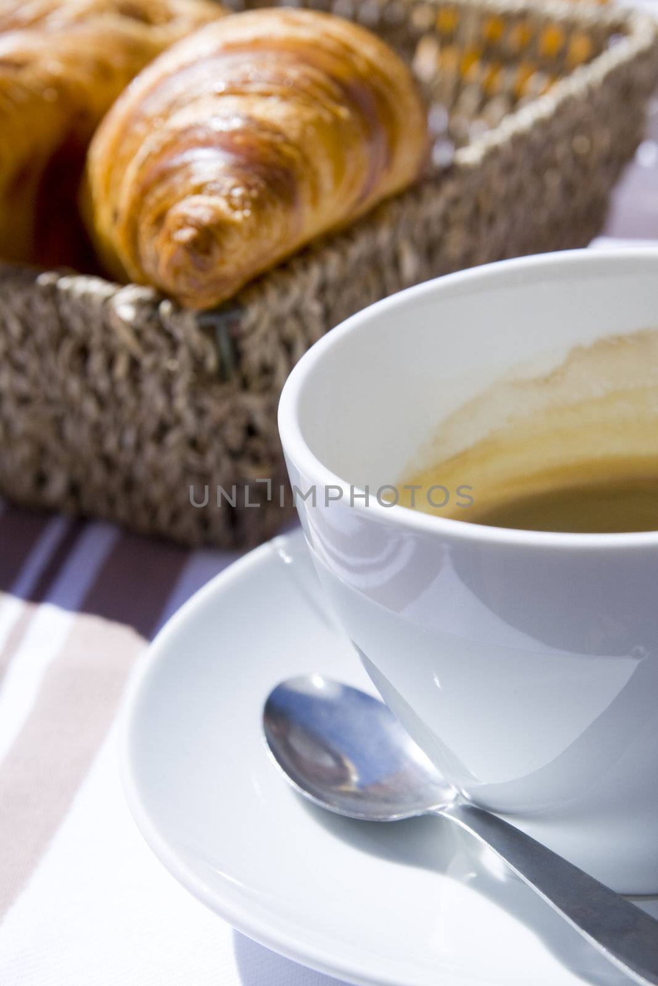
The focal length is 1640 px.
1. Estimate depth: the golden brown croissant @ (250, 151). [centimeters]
Its depth is about 42.7 centimetres.
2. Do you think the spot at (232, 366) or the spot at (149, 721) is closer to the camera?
The closer one is the spot at (149, 721).
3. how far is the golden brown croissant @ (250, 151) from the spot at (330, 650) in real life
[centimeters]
14.1 centimetres
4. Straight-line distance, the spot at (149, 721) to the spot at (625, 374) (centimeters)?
About 12.8 centimetres apart.
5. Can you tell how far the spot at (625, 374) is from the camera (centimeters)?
The depth is 36.2 centimetres.
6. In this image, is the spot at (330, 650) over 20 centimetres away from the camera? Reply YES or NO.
YES
